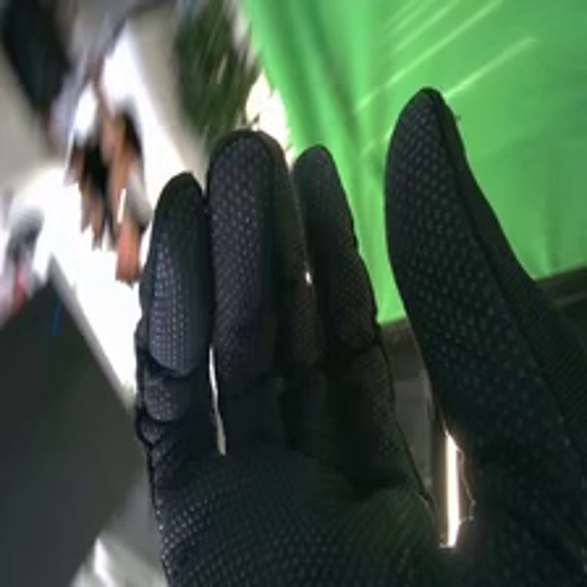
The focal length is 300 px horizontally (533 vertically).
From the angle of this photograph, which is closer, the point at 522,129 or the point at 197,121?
the point at 522,129

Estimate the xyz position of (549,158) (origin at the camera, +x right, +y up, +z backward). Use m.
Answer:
(0.871, 0.258, -1.012)

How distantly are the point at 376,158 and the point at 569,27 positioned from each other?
2.075 feet

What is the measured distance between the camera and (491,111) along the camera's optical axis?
105.7 cm

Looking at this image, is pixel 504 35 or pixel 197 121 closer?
pixel 504 35

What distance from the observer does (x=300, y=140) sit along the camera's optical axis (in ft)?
4.425

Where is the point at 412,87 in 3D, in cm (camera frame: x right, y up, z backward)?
(45.9, 45.2, -116.2)

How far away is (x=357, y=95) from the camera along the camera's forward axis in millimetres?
1232

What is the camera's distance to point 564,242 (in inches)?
42.00

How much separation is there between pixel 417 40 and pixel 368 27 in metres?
0.189

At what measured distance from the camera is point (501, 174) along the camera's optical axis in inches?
43.52

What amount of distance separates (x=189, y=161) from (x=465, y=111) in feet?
7.758

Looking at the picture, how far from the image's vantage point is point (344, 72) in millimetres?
1222

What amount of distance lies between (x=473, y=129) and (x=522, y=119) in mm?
150

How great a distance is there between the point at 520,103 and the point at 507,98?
4.1 centimetres

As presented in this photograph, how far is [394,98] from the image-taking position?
1195 mm

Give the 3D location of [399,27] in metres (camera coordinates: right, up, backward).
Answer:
(0.393, 0.566, -1.120)

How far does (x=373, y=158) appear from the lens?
1289mm

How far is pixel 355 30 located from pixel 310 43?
18.5cm

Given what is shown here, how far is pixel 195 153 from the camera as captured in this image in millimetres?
2749
